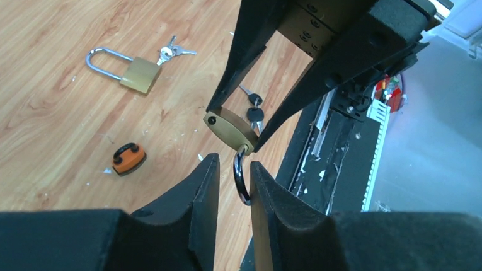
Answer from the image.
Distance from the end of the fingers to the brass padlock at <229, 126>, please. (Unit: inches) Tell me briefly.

From the end effector fingertips to the brass padlock at <229, 126> it is 1.1 inches.

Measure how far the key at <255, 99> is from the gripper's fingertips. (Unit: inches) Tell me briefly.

The key at <255, 99> lies roughly 13.0 inches from the fingertips.

